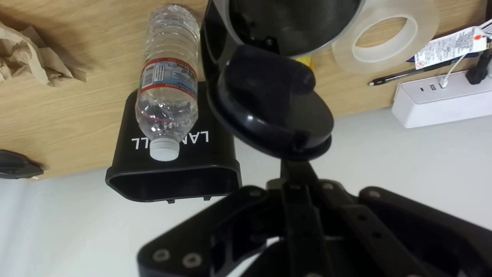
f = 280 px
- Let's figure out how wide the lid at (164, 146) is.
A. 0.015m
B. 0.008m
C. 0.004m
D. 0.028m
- D.
